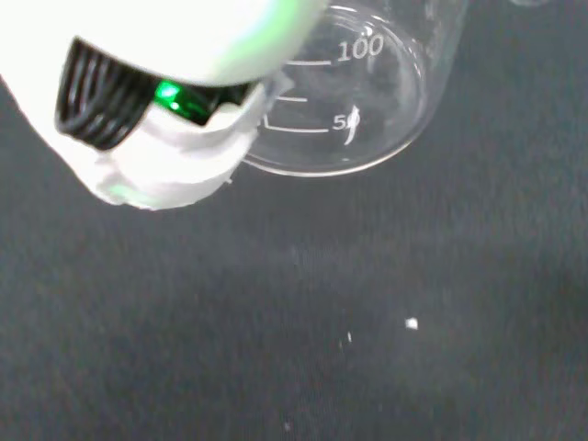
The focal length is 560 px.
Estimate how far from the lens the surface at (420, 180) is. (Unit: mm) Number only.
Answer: 191
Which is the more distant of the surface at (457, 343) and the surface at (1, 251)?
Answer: surface at (1, 251)
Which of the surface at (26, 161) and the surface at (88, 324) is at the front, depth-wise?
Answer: surface at (88, 324)
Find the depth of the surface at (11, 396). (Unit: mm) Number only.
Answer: 143
